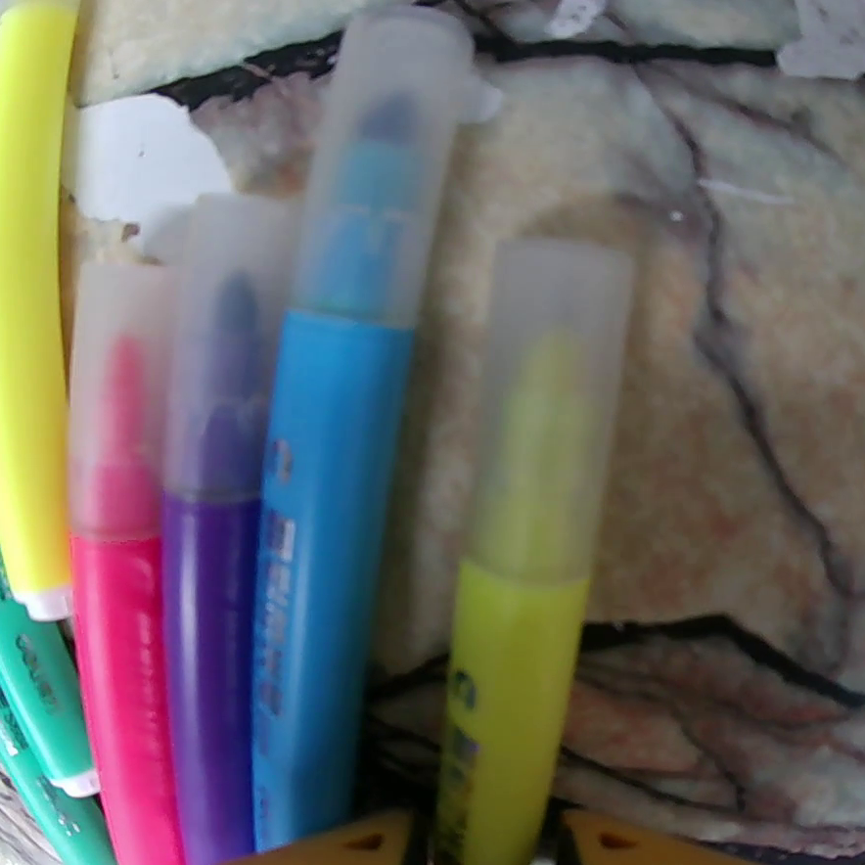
Operator: Does the direction the gripper faces take it within 3 cm of the yellow pen at [564, 295]? Write 1 for yes and 0 for no.
Robot: 0
Operator: The green pen at [29, 658] is the target. How far do I shift sideways and vertically to align in cm?
Robot: left by 8.0 cm / up by 1.7 cm
Operator: how far left-right is the blue pen at [403, 69] relative to the hand
Use cm.
Robot: left by 1.3 cm
Operator: how far forward along the gripper's axis is the yellow pen at [564, 295] relative to the finger tips
Use cm.
Robot: 1.4 cm
Operator: How far in front of the end effector tip, along its axis, is the blue pen at [403, 69] in cm?
Robot: 2.0 cm
Operator: From the wrist camera's point of view, how high or low is the blue pen at [403, 69] relative to the gripper's aim in cm?
Robot: up by 9.4 cm
